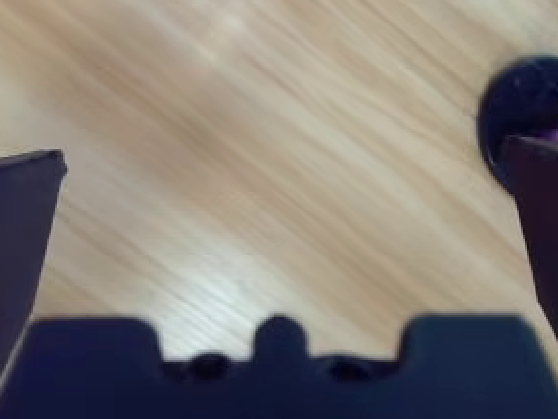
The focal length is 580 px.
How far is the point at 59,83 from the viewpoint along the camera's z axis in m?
0.345

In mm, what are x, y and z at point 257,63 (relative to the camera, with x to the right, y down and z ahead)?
(-14, -94, 372)

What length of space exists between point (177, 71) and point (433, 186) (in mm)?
187

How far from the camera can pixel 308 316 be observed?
0.373 metres

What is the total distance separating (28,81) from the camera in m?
0.341

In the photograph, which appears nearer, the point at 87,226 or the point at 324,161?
the point at 87,226

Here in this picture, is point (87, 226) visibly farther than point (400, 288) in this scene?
No

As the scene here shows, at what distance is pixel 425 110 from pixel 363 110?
0.151 ft

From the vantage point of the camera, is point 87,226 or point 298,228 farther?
point 298,228

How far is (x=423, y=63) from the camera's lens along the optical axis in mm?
399

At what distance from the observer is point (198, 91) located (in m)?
0.363

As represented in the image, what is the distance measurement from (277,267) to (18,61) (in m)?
0.197

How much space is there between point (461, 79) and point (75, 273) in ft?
0.937

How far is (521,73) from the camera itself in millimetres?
404

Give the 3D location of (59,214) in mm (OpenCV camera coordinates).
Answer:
(-128, 3, 342)

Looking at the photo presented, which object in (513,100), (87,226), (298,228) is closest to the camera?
(87,226)

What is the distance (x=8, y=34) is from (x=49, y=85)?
37 millimetres

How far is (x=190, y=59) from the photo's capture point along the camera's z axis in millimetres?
363

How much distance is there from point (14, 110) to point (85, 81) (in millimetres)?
43

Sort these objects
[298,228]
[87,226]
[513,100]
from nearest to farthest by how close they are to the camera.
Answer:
[87,226]
[298,228]
[513,100]

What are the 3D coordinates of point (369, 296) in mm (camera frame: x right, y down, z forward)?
(59, 57, 383)

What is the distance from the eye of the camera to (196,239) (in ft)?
1.178

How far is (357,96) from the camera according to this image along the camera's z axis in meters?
0.387
